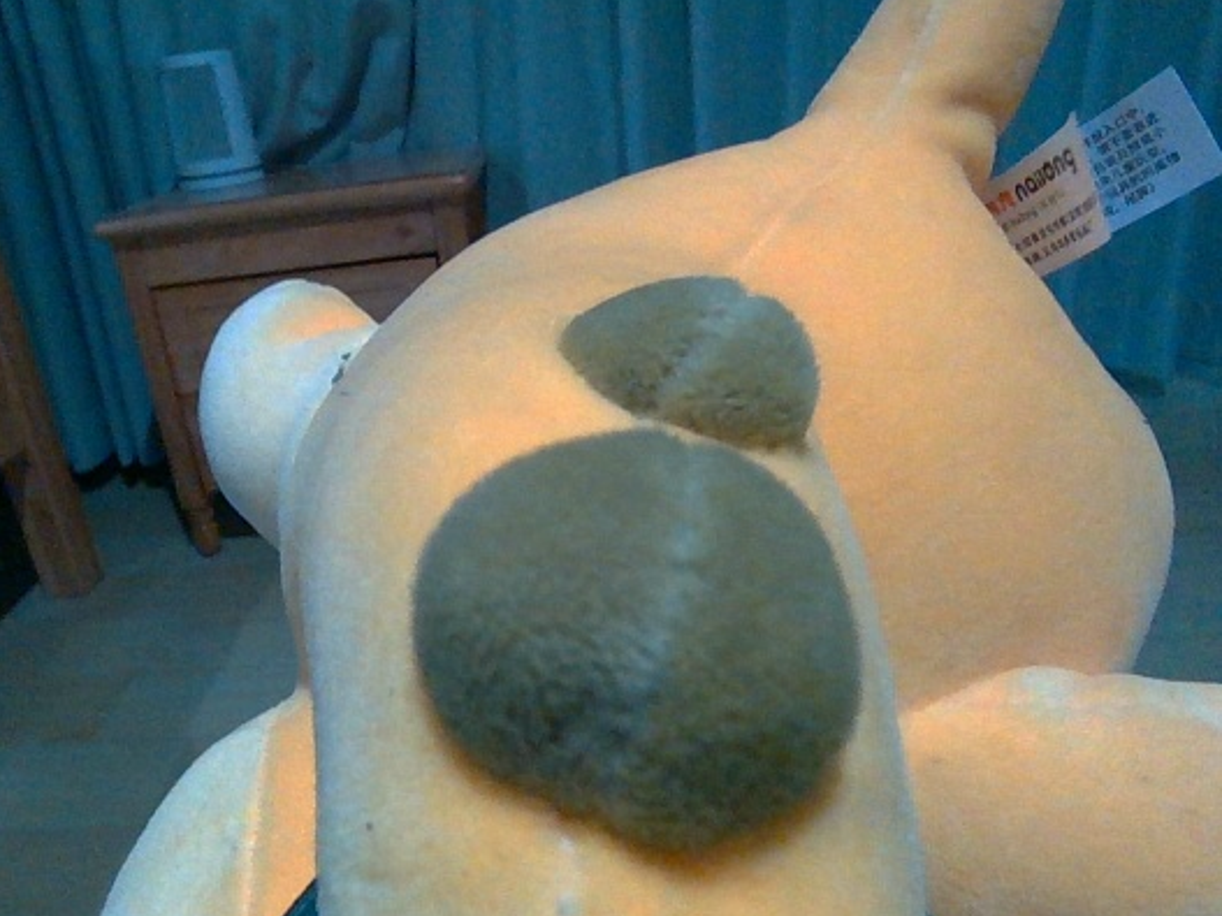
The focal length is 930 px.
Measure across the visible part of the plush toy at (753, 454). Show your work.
Actual size ≈ 14.9 cm
Endpoints: (209, 454), (1158, 454)
Size in pixels = 1158 - 209 = 949 px
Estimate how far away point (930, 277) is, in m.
0.124
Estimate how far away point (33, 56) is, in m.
1.285
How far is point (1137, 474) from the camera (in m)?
0.120
